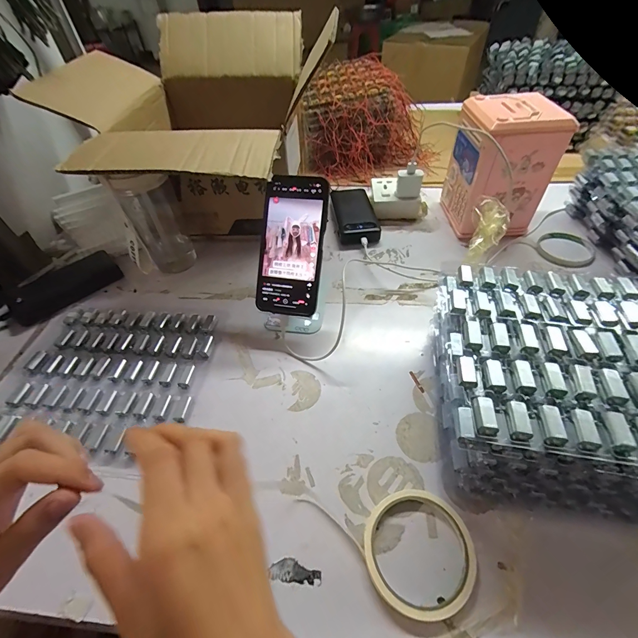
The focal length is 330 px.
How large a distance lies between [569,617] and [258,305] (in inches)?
16.33

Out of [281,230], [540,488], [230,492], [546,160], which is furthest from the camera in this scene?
[546,160]

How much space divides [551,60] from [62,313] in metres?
1.015

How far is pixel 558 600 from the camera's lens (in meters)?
0.265

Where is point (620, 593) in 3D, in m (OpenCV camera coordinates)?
(0.243, 0.221, 0.265)

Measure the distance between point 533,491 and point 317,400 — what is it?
22.5cm

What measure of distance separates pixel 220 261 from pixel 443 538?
49.3 centimetres

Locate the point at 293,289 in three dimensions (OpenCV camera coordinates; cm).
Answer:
(-3.3, -3.9, 42.9)

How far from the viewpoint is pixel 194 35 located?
1.856 ft

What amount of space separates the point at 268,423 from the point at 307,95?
68.6cm

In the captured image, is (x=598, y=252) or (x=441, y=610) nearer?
(x=441, y=610)

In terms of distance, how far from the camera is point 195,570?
0.147m

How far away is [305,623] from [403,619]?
0.256ft

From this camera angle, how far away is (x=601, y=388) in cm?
27.7

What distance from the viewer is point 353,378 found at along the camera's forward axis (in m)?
0.408

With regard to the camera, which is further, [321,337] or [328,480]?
[321,337]

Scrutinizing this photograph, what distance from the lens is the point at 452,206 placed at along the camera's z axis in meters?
0.600

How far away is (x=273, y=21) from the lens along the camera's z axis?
589mm

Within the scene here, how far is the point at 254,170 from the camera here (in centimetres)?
39.6

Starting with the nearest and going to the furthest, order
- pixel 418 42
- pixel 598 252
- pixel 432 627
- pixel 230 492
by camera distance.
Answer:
pixel 230 492
pixel 432 627
pixel 598 252
pixel 418 42

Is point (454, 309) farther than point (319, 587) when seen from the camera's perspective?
Yes

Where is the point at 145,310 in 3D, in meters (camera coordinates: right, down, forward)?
(-0.259, -0.012, 0.491)

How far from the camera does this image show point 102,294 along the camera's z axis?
531 mm
